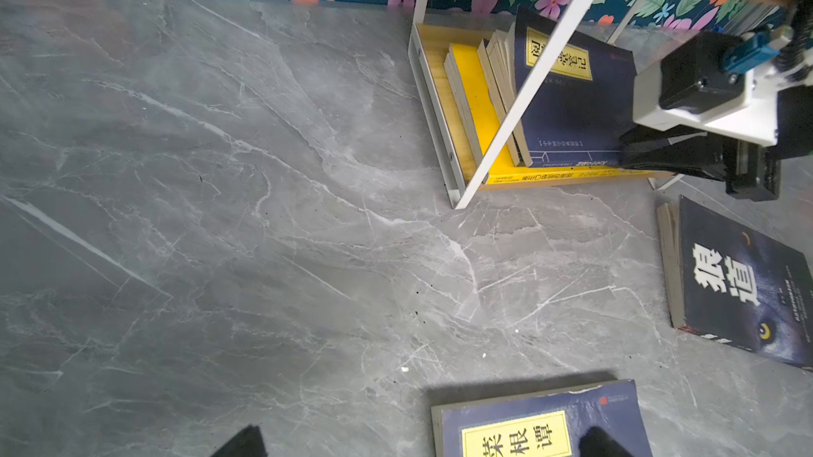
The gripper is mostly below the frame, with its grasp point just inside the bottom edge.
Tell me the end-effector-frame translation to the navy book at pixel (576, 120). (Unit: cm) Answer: 13.6 right, 6.1 up, 25.6 forward
